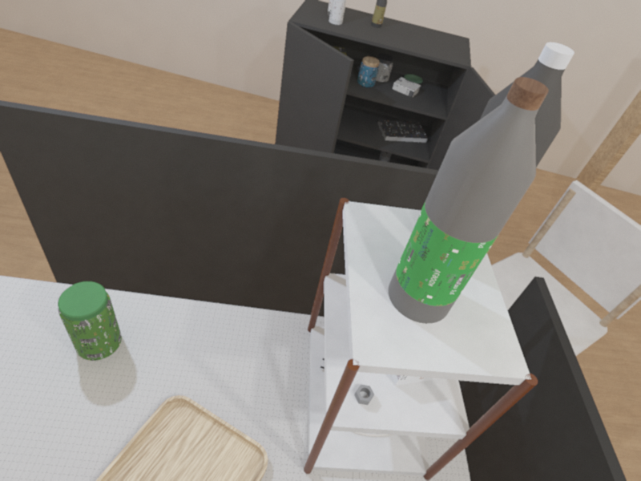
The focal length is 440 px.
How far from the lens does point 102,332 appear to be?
0.81m

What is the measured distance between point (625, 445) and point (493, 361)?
5.929 ft

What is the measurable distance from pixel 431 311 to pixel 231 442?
1.573 ft

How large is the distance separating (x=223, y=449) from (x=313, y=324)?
306 mm

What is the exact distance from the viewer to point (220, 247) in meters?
1.28

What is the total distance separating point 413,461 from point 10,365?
30.81 inches

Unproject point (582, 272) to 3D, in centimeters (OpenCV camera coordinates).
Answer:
(99.8, 12.3, 167.1)

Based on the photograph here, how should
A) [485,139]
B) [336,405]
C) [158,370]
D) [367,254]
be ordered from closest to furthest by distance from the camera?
1. [485,139]
2. [336,405]
3. [367,254]
4. [158,370]

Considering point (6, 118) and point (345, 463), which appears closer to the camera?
point (345, 463)

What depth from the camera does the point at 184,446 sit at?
785 millimetres

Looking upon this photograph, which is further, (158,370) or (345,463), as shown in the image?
(158,370)

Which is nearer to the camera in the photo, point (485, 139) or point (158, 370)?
point (485, 139)

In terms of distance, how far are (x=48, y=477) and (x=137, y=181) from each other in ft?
2.20

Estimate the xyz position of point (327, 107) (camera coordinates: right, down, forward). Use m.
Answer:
(0.026, -0.501, 1.648)

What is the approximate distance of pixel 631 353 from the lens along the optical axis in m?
2.18

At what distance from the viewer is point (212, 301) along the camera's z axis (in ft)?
4.83

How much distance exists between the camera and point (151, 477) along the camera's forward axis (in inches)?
29.27

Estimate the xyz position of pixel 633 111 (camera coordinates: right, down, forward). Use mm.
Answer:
(1613, -667, 2265)

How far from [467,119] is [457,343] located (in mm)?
1256

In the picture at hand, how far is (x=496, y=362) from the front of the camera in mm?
552

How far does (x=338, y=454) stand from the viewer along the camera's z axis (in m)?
0.80

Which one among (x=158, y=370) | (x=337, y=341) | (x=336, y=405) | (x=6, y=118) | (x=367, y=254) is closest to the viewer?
(x=336, y=405)

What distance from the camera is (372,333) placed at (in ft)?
1.81
